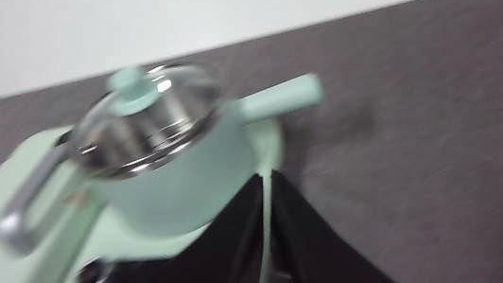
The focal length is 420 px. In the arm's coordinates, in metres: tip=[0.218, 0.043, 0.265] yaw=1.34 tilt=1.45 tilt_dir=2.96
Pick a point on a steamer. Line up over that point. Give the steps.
Steamer: pixel (177, 177)
Where the gripper would land: below the image
Gap right in the image ≈ -0.121 m
Gap up in the image ≈ 0.178 m
Image right, in the arm's axes = (cos(yaw), sin(yaw)) = (cos(1.34), sin(1.34)) = (0.229, 0.973)
Image up, in the arm's axes = (-sin(yaw), cos(yaw)) = (-0.973, 0.229)
Move = gap right × image right + gap up × image up = -0.121 × (0.229, 0.973) + 0.178 × (-0.973, 0.229) = (-0.201, -0.077) m
Target = tip + move = (0.218, 0.043) + (-0.201, -0.077) = (0.017, -0.034) m
Distance to move = √((-0.201)² + (-0.077)²) = 0.215 m
Lined up before moving (within 0.02 m)? 0.215 ≥ 0.02, so no
